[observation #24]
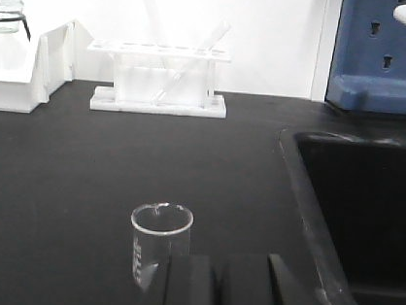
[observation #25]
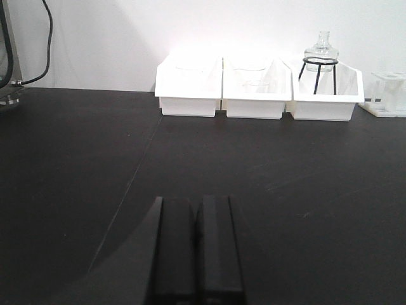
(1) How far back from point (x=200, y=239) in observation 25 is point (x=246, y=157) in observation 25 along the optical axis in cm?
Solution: 47.3 centimeters
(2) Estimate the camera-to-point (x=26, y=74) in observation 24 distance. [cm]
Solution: 69.4 centimeters
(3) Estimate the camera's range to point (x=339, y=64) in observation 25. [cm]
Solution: 79.2 centimeters
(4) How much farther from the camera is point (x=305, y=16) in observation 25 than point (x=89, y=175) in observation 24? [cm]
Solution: 27.5 centimeters
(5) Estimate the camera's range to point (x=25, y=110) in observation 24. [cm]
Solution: 73.2 centimeters
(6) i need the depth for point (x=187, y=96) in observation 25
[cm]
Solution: 71.6 centimeters
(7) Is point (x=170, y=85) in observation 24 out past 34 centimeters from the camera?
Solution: Yes
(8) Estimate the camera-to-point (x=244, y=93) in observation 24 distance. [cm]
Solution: 91.6 centimeters
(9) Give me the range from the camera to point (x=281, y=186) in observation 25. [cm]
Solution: 47.7 centimeters
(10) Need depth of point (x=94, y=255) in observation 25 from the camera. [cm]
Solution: 34.7 centimeters
